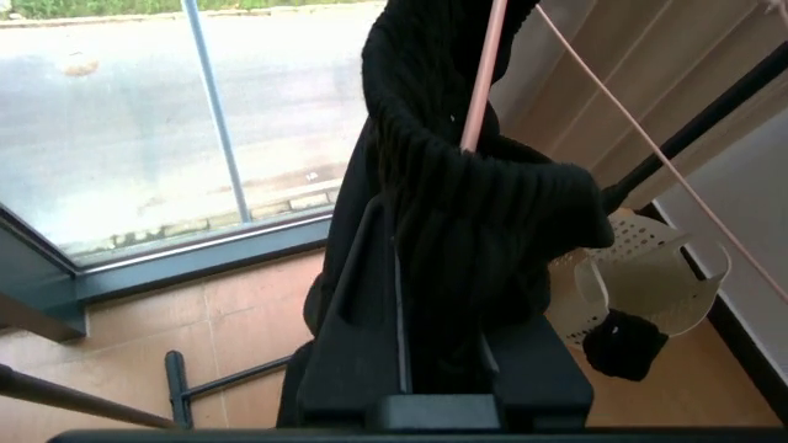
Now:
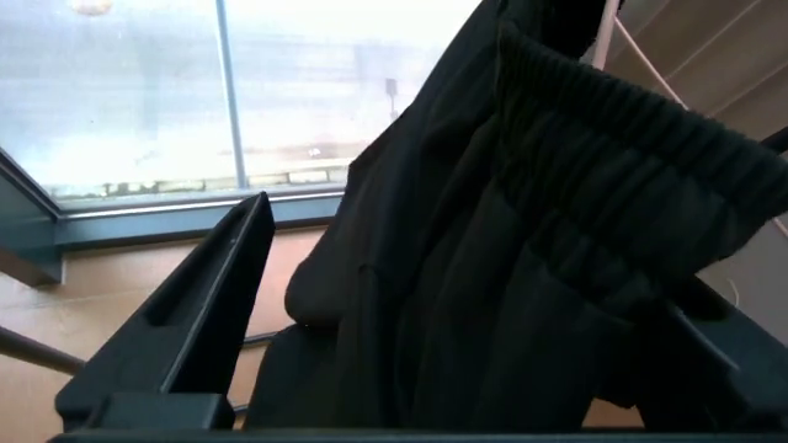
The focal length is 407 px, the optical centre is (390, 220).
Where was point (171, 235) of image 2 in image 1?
[184, 276]
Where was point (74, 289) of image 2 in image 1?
[99, 340]
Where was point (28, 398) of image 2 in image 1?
out of view
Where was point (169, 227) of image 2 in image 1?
[180, 267]
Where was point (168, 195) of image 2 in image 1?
[174, 238]
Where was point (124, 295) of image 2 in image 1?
[147, 340]
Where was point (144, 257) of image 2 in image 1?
[161, 301]
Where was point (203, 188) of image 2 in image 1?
[208, 227]
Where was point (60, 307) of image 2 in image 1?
[88, 358]
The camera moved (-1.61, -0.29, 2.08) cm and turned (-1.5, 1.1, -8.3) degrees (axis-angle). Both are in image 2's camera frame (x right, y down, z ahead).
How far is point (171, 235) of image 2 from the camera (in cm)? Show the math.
In image 1: (184, 276)
Lens distortion: small
Without the rotation = (184, 276) rotated by (1.5, -1.1, 8.3) degrees = (169, 235)
Disparity in x = 169 − 171 = -2 px, too small to triangulate
Estimated depth ≈ 108.5 cm
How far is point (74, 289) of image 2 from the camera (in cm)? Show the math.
In image 1: (99, 340)
Lens distortion: small
Without the rotation = (99, 340) rotated by (1.5, -1.1, 8.3) degrees = (75, 286)
Disparity in y = 286 − 289 = -3 px, too small to triangulate
Estimated depth ≈ 99.9 cm
